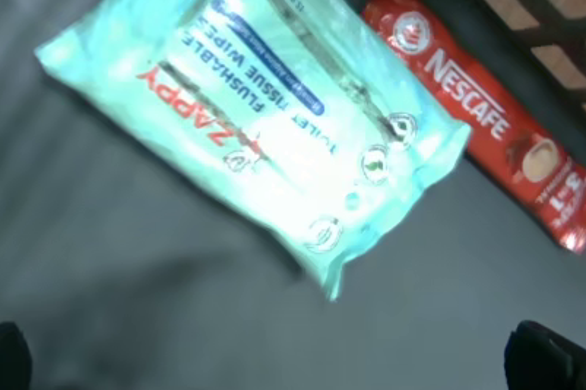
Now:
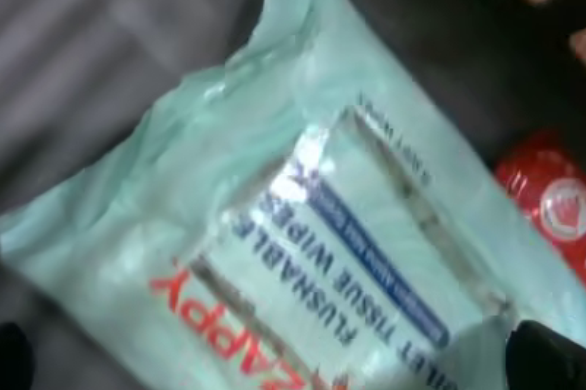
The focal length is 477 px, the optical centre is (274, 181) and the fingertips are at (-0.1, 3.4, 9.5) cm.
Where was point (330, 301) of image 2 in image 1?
[244, 85]
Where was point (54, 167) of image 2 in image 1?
[68, 15]
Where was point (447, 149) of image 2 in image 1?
out of view
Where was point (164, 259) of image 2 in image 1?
[143, 61]
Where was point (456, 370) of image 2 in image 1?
[329, 128]
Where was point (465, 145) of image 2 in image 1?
out of view
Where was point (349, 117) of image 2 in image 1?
out of view
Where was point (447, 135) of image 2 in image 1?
out of view
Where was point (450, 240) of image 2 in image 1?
[321, 48]
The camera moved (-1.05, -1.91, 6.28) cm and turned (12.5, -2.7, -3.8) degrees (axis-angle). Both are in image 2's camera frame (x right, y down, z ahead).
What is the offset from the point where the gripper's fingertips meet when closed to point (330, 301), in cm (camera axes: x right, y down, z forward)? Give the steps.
Same point in image 1: (244, 85)
Lens distortion: small
With the camera's turn undone = (244, 85) rotated by (-12.5, 2.7, 3.8) degrees = (270, 189)
Disparity in y = 189 − 301 = -112 px
Pixels from centre = 189 − 181 = 8 px
Depth = (focal length × move down − pixels from centre × move ahead) / disparity = (477 × (-1.91) − 8 × 6.28) / (-112) = (-911.07 − 50.24) / (-112) = -961.31 / (-112) = 8.6 cm
Right of the camera = (x − centre x) × depth / focal length = (330 − 274) × 8.6 / 477 = 1.0 cm
Down from the camera = (y − centre y) × depth / focal length = (301 − 181) × 8.6 / 477 = 2.2 cm
From the fingertips = (right, down, depth) − fingertips = (1.0, 2.2, 8.6) − (-0.1, 3.4, 9.5) = (1.1, -1.2, -0.9) cm
Between the fingers? maybe
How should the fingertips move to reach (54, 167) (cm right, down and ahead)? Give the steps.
Same point in image 1: (68, 15)
Lens distortion: small
With the camera's turn undone = (68, 15) rotated by (-12.5, 2.7, 3.8) degrees = (111, 115)
Disparity in x = 111 − 54 = 57 px
Pixels from centre = 111 − 274 = -163 px
Depth = (focal length × move right − pixels from centre × move ahead) / disparity = (477 × (-1.05) − (-163) × 6.28) / 57 = (-500.85 − (-1023.64)) / 57 = 522.79 / 57 = 9.2 cm
Right of the camera = (x − centre x) × depth / focal length = (54 − 274) × 9.2 / 477 = -4.2 cm
Down from the camera = (y − centre y) × depth / focal length = (167 − 181) × 9.2 / 477 = -0.3 cm
From the fingertips = (right, down, depth) − fingertips = (-4.2, -0.3, 9.2) − (-0.1, 3.4, 9.5) = (-4.1, -3.7, -0.3) cm
Between the fingers? no
